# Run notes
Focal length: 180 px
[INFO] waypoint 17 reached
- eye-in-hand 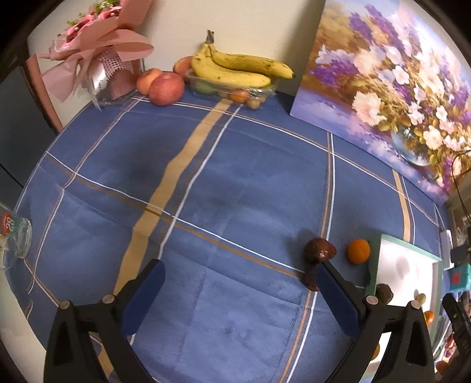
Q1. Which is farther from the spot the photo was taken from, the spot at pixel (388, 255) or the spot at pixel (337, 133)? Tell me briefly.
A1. The spot at pixel (337, 133), it's more distant.

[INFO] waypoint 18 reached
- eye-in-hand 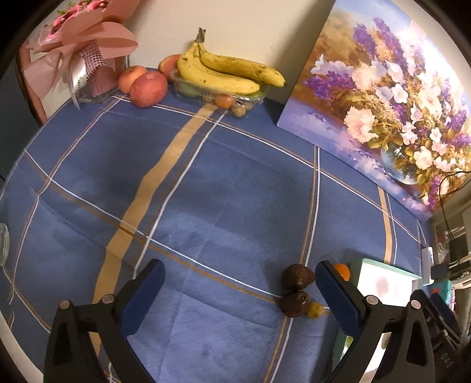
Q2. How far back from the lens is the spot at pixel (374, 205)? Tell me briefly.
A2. About 31.1cm from the camera.

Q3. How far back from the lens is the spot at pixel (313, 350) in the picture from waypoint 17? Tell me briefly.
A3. Somewhere near 16.3cm.

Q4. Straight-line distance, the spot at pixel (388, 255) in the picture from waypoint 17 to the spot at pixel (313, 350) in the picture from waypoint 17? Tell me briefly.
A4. Somewhere around 20.1cm.

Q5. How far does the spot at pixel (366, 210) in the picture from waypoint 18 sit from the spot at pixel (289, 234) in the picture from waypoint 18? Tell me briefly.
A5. Just about 19.6cm.

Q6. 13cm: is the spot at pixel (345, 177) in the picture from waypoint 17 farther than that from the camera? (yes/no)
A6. Yes.

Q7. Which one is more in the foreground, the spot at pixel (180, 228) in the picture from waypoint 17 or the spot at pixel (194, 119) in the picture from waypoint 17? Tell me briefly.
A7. That would be the spot at pixel (180, 228) in the picture from waypoint 17.

